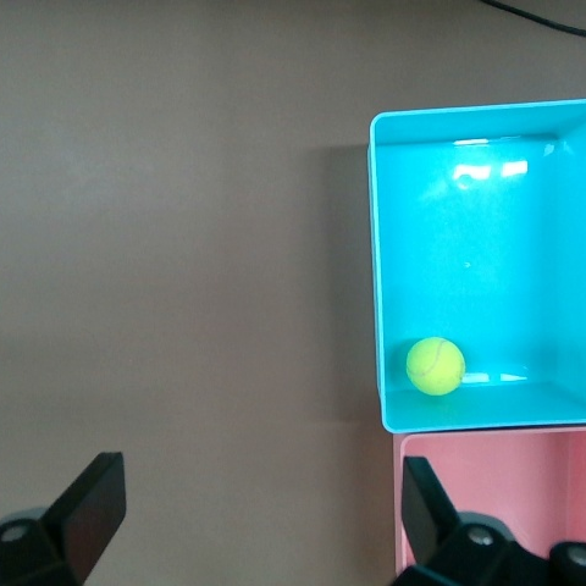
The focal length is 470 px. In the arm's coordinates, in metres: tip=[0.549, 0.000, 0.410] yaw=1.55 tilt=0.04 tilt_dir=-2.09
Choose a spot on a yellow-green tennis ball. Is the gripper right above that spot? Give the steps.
Yellow-green tennis ball: pixel (435, 359)
Going straight down, the gripper lands at: (298, 311)
Offset right in the image ~ 0.153 m
Offset up in the image ~ -0.048 m
Image right, in the arm's axes = (cos(yaw), sin(yaw)) = (cos(1.55), sin(1.55)) = (0.021, 1.000)
Image up, in the arm's axes = (-sin(yaw), cos(yaw)) = (-1.000, 0.021)
Move = offset right * image right + offset up * image up = 0.153 * (0.021, 1.000) + (-0.048) * (-1.000, 0.021) = (0.051, 0.152) m
Target = tip + move = (0.549, 0.000) + (0.051, 0.152) = (0.600, 0.152) m
Length of the move = sqrt(0.051**2 + 0.152**2) = 0.160 m
Lined up (within 0.02 m)? 0.160 >= 0.02, so no
